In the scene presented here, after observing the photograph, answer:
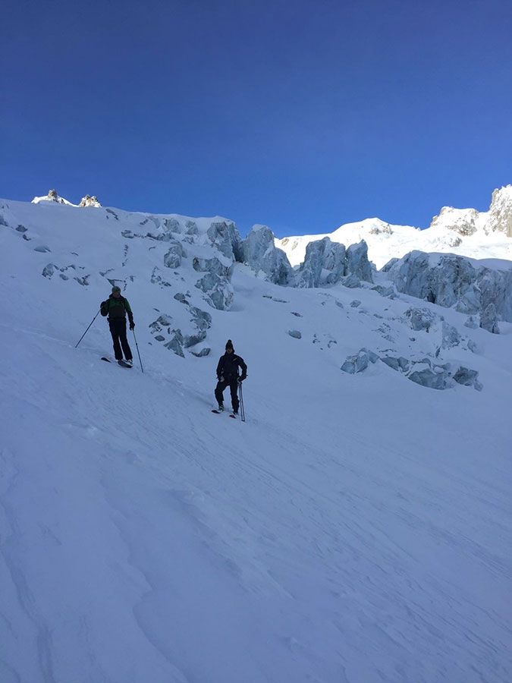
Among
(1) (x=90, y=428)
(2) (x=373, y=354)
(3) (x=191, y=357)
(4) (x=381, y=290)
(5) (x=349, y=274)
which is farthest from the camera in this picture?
(5) (x=349, y=274)

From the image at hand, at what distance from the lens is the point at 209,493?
14.2 ft

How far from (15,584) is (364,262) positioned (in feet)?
227

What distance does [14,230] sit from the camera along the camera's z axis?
1001 inches

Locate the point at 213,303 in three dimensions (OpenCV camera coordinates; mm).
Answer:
(-3007, -2658, 26672)

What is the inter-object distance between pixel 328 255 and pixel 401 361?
48604 mm

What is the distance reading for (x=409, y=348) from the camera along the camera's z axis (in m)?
30.7

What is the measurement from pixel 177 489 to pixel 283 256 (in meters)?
57.4

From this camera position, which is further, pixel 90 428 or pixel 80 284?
pixel 80 284

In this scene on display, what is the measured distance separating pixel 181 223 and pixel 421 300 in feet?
126

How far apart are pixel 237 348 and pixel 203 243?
35769 millimetres

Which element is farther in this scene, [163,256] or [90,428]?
[163,256]

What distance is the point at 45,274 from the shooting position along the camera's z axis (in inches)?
836

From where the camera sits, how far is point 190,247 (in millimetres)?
32281

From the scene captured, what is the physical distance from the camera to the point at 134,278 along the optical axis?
2466 centimetres

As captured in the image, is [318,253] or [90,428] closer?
[90,428]

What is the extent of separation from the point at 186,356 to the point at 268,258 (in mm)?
41808

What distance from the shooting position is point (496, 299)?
63.5m

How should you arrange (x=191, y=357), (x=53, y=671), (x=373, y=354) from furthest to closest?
(x=373, y=354) → (x=191, y=357) → (x=53, y=671)

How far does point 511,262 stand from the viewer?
69.4 m

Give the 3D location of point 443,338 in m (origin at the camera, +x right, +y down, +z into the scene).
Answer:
(18.30, -0.33, 36.81)

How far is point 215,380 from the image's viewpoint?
15.2 meters

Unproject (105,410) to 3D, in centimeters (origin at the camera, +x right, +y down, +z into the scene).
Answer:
(-247, 114, 619)
